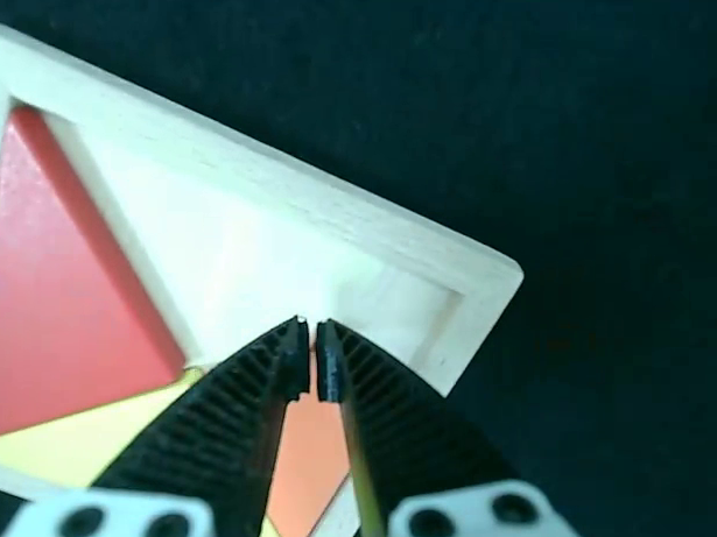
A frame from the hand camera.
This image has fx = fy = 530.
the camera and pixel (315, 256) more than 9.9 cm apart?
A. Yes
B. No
A. Yes
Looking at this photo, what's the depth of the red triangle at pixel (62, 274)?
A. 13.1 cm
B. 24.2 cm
A. 13.1 cm
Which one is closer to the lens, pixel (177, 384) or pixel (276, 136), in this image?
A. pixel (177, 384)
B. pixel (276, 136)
B. pixel (276, 136)
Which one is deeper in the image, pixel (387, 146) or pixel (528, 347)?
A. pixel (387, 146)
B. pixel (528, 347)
B. pixel (528, 347)
